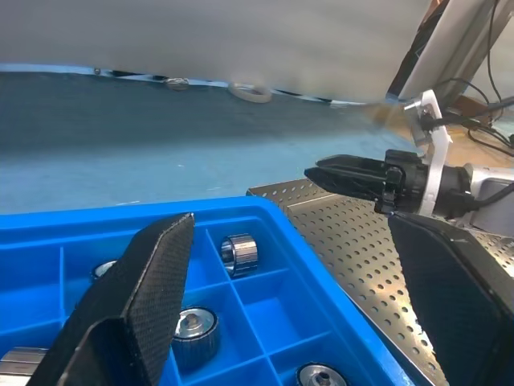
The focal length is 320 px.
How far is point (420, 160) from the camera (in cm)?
26.8
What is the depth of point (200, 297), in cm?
21.4
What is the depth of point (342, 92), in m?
0.815
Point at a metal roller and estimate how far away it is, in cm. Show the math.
Pixel: (195, 345)
Edge pixels: (195, 307), (195, 368)
Size in pixels = 368 − 307 = 61 px
Actual size ≈ 3.6 cm
Depth = focal length × actual size ÷ size in pixels = 320 × 3.6 ÷ 61 = 18.9 cm
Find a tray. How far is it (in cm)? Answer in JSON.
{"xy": [286, 317], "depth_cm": 24.2}
